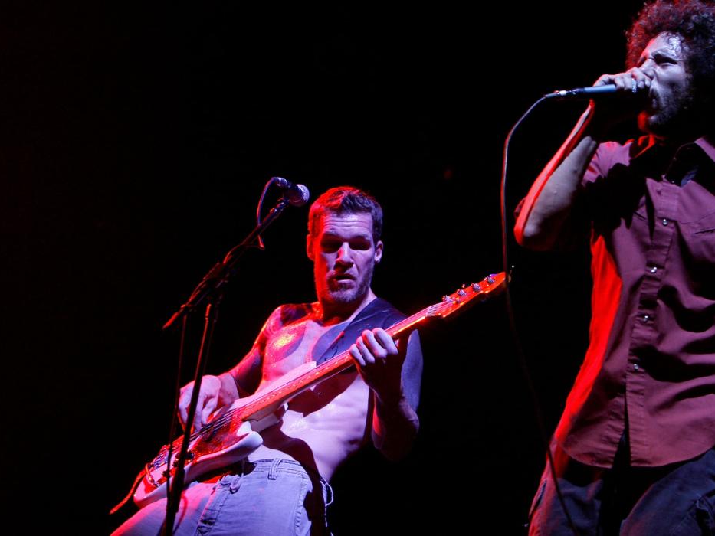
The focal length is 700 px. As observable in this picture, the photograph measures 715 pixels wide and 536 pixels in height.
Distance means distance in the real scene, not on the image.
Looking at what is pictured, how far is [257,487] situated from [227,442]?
23 centimetres

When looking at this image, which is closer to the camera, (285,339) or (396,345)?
(396,345)

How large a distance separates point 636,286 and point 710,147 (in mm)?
532

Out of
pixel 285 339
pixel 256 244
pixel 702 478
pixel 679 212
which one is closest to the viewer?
pixel 702 478

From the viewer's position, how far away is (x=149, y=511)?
9.59 feet

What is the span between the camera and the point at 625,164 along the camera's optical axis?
7.09ft

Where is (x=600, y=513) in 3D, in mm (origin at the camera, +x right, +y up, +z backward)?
(634, -643, -1787)

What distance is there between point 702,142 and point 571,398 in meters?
0.88

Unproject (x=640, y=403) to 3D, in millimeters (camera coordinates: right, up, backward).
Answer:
(738, -356, -1780)

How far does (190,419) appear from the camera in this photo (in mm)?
2312

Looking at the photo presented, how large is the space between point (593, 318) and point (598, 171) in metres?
0.46

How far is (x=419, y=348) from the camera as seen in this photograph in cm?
335

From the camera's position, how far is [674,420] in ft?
5.71

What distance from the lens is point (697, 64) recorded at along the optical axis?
216 cm

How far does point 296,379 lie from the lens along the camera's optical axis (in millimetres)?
3167

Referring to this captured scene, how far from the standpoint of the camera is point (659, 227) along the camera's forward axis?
6.42 feet

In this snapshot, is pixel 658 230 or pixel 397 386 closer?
pixel 658 230

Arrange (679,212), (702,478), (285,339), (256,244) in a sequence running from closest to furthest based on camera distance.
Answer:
(702,478), (679,212), (256,244), (285,339)

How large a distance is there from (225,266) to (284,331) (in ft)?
4.19

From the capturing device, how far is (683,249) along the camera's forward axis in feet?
6.27

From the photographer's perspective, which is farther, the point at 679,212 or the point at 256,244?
the point at 256,244

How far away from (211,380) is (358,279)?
91 centimetres

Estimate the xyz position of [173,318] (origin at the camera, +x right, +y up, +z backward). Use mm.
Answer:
(-657, -180, -2531)
